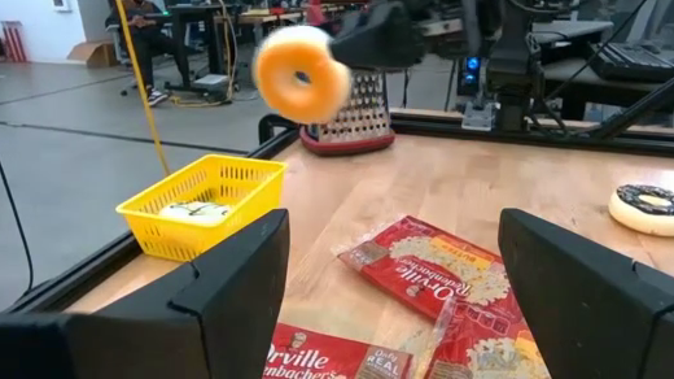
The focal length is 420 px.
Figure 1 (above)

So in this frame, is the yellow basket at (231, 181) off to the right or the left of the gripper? left
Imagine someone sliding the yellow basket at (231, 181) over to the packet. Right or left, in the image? right
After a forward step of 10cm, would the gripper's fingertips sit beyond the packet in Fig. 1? no
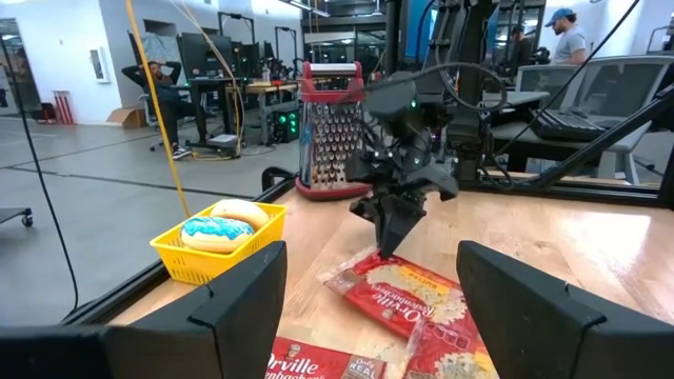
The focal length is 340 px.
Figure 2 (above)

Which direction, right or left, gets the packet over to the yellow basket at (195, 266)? left
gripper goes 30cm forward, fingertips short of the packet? no
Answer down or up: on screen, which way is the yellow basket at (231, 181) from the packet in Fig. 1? up
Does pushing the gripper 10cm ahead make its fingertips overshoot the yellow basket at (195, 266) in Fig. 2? no
